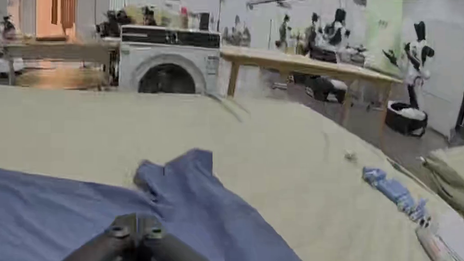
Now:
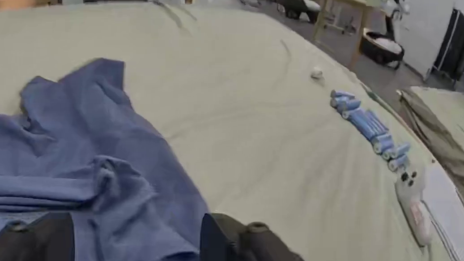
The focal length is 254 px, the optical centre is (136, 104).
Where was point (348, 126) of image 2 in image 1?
[377, 193]
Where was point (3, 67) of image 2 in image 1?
[102, 147]
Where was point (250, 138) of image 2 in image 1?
[307, 207]
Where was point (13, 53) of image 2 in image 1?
[105, 135]
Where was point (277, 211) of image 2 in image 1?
[332, 252]
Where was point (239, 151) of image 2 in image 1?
[301, 216]
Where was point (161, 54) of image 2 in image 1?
[230, 145]
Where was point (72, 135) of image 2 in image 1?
[188, 206]
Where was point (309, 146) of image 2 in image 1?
[348, 210]
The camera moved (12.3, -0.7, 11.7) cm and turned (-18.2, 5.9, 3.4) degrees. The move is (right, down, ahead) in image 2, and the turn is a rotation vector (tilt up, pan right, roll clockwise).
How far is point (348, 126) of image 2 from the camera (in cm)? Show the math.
In image 1: (377, 193)
Lens distortion: too large to triangulate
Estimated depth ≈ 35.8 cm
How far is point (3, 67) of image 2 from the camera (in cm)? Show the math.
In image 1: (102, 147)
Lens distortion: too large to triangulate
Estimated depth ≈ 45.4 cm
